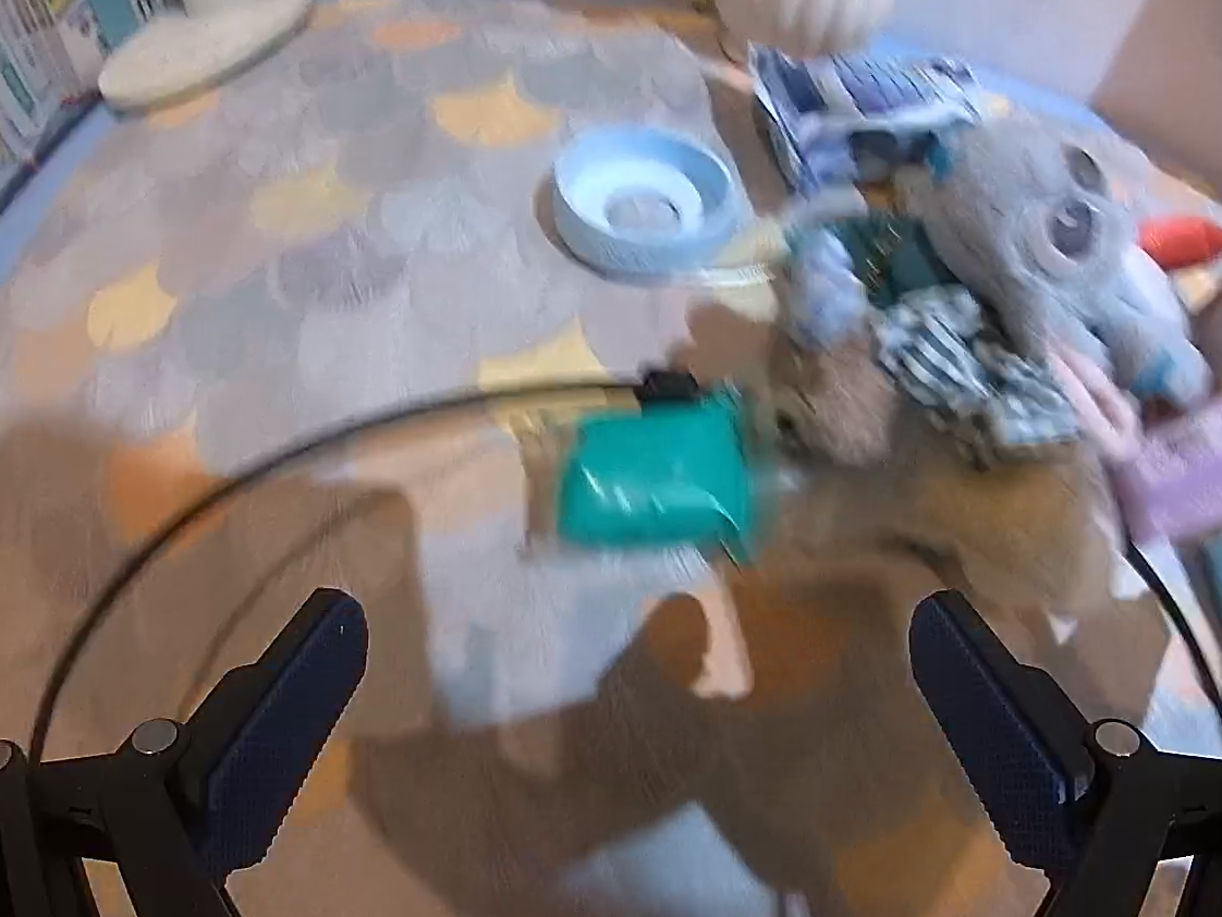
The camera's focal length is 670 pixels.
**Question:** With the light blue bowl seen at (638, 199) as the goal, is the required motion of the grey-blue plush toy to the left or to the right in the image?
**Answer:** Left

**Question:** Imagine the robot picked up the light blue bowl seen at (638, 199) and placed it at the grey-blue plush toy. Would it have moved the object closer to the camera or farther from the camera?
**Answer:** Closer

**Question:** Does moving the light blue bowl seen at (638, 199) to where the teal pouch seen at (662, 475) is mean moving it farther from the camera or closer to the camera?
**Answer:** Closer

